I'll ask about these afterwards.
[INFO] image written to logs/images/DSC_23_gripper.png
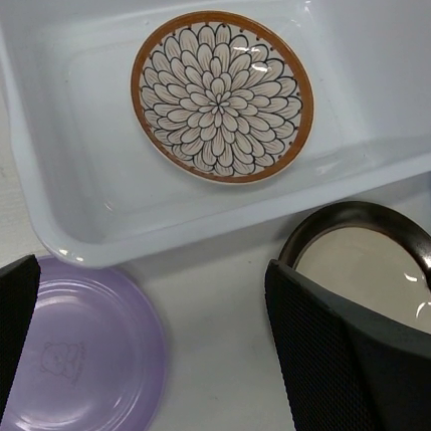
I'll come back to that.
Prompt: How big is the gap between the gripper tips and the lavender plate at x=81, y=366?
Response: 268 mm.

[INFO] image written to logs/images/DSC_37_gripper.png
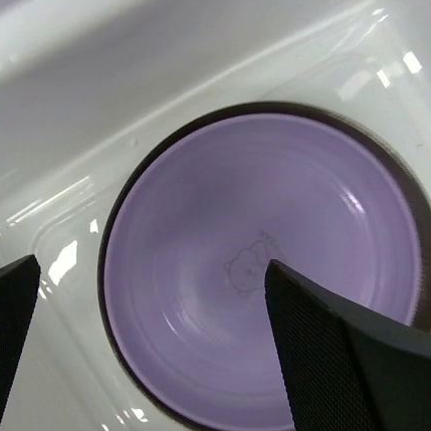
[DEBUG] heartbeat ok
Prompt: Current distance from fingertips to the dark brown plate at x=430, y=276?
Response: 198 mm.

